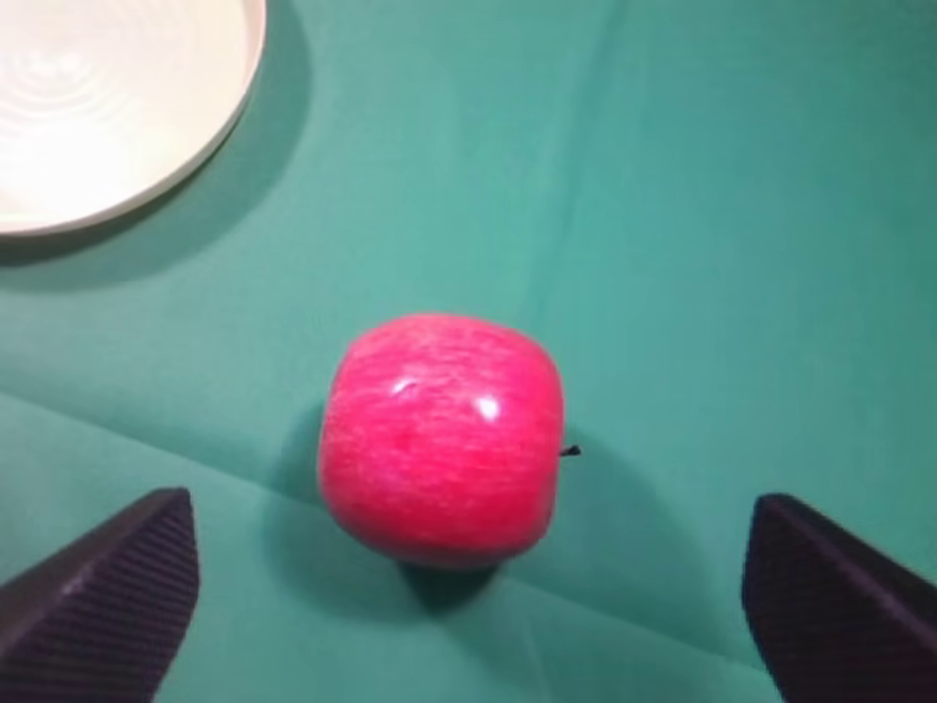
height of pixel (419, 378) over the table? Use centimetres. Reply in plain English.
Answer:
Relative to the table, the height of pixel (419, 378) is 7.6 centimeters.
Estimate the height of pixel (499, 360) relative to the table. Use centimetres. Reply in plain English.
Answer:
Relative to the table, the height of pixel (499, 360) is 7.3 centimeters.
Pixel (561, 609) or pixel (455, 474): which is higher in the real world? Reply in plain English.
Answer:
The one that's higher is pixel (455, 474).
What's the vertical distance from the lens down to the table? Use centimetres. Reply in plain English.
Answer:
The lens's height over the table is 26.2 centimeters.
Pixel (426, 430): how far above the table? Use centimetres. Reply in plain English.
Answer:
Relative to the table, the height of pixel (426, 430) is 7.6 centimeters.
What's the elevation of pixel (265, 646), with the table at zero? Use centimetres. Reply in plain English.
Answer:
Pixel (265, 646) is 0.0 centimeters above the table.
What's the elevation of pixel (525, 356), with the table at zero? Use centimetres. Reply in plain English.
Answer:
Measured up from the table, pixel (525, 356) is at 6.9 centimeters.
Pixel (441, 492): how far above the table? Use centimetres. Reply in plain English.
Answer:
Relative to the table, the height of pixel (441, 492) is 7.3 centimeters.
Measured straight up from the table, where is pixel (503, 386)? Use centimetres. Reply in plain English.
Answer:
Measured up from the table, pixel (503, 386) is at 7.6 centimeters.
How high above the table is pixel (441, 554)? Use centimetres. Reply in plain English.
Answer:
Measured up from the table, pixel (441, 554) is at 5.8 centimeters.
